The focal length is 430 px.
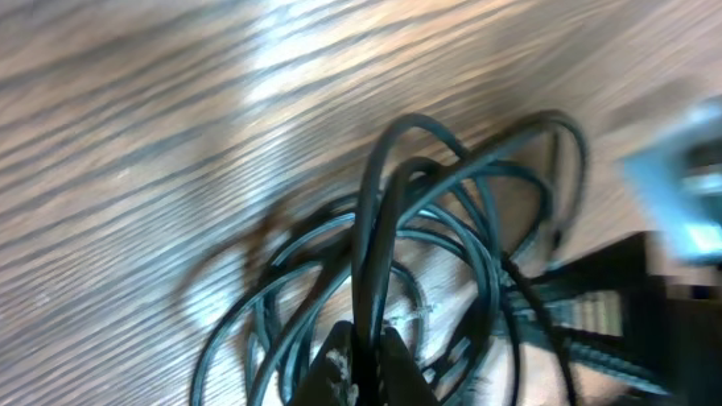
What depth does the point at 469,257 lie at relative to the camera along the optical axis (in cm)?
18.1

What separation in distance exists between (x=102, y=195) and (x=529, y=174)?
0.168 m

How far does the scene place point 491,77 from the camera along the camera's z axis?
0.172 meters

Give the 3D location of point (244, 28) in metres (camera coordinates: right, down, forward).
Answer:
(-0.035, -0.053, 0.130)

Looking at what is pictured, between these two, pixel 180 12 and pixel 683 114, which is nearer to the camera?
pixel 180 12

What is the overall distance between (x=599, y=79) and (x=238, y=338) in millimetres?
198

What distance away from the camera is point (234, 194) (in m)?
0.149

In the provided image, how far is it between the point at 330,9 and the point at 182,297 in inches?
4.43

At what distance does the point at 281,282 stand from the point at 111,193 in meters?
0.065

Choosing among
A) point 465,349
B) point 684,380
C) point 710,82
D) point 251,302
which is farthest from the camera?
point 710,82

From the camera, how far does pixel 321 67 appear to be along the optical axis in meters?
0.144

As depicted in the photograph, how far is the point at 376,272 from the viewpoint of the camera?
95mm

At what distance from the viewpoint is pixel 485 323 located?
19.1cm

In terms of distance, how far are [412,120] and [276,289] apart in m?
0.082

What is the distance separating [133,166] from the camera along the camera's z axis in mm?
133

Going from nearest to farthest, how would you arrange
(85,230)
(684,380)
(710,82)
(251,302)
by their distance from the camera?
1. (684,380)
2. (85,230)
3. (251,302)
4. (710,82)

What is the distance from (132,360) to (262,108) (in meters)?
0.104

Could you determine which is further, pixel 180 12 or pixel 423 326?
pixel 423 326

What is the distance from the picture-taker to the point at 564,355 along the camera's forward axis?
0.612 feet

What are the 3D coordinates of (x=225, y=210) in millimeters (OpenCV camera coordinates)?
(-47, 2, 150)

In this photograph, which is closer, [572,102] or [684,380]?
[684,380]

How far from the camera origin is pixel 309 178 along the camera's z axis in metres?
0.159

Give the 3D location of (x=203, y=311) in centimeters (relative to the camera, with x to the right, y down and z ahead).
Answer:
(-5.9, 4.1, 16.3)
